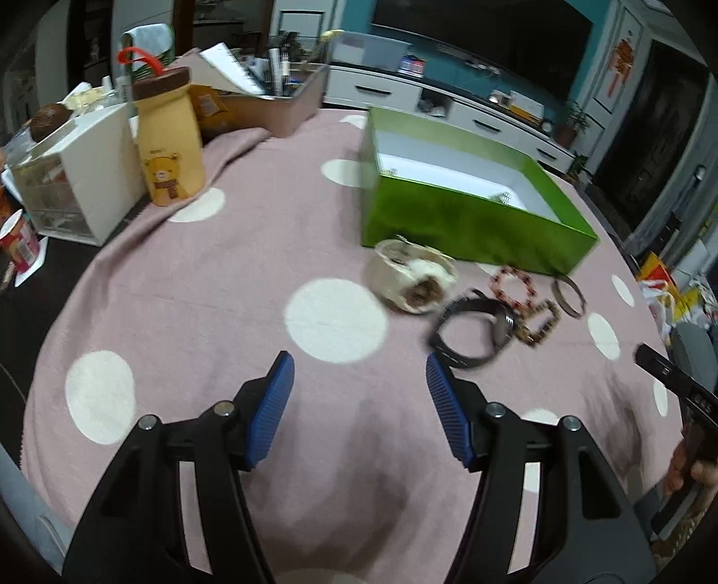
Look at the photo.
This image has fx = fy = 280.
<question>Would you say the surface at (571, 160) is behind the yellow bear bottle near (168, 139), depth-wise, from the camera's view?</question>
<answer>Yes</answer>
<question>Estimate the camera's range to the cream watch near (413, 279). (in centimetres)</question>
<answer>18.3</answer>
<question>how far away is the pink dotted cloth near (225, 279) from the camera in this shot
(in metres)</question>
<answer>0.195</answer>
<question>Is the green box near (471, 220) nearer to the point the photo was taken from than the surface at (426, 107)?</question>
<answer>Yes</answer>
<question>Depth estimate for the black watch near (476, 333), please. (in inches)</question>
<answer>8.2</answer>
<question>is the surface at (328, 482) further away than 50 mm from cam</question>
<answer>Yes</answer>
